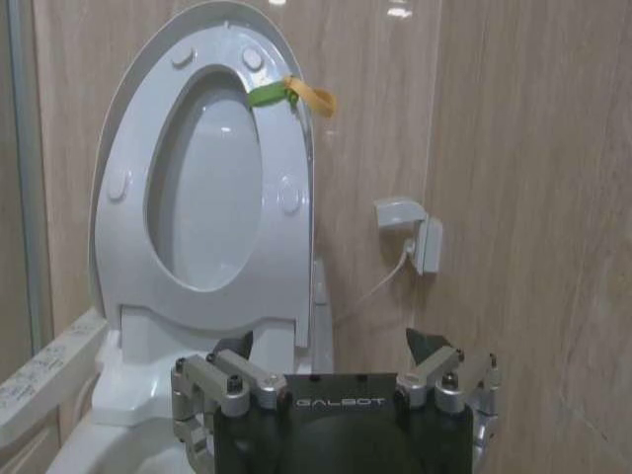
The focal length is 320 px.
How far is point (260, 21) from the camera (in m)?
0.604
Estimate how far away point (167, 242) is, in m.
0.573
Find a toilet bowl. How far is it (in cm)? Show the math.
Location: (202, 259)
Endpoints: (91, 229), (314, 263)
Span in pixels = sqrt((314 - 91)**2 + (263 - 229)**2) = 226 px
Physical span ~ 38.3 cm
Distance = focal length * physical span / span in pixels = 320 * 38.3 / 226 = 54.2 cm
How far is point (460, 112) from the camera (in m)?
0.745
